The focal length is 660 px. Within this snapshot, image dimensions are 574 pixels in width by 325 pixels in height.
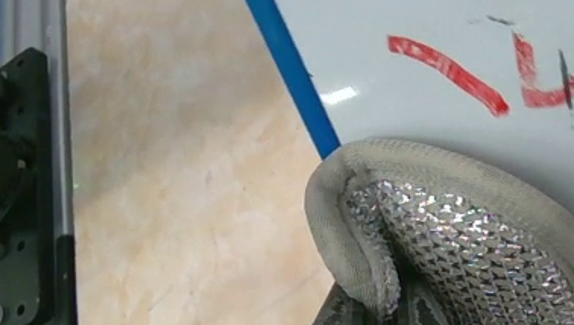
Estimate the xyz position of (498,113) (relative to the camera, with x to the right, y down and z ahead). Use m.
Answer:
(0.043, -0.010, 0.129)

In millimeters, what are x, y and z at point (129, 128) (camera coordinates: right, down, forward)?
(-89, -19, 409)

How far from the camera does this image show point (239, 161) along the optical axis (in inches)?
13.58

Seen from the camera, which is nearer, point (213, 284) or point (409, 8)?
point (409, 8)

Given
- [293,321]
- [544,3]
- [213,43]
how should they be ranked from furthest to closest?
[213,43], [293,321], [544,3]

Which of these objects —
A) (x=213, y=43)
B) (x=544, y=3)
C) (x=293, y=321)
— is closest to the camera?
(x=544, y=3)

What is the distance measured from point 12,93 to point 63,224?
113 mm

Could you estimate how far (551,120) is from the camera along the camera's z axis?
12.5cm

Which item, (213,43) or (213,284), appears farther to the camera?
(213,43)

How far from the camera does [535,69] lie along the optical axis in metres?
0.123

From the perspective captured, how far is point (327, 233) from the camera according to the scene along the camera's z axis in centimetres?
13.4

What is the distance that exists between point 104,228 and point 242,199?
0.327 feet

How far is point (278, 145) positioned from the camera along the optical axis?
13.08 inches

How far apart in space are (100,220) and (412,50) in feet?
0.980

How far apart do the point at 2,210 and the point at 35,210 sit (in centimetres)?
2.1

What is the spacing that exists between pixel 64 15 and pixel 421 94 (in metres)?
0.418

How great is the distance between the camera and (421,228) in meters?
0.130

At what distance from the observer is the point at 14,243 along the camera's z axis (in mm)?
414

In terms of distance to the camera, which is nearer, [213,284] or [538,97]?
[538,97]

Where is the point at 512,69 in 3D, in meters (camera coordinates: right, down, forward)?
(0.044, -0.019, 0.125)

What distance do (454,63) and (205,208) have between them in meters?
0.235

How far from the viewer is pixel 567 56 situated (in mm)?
120

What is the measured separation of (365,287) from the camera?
0.124m
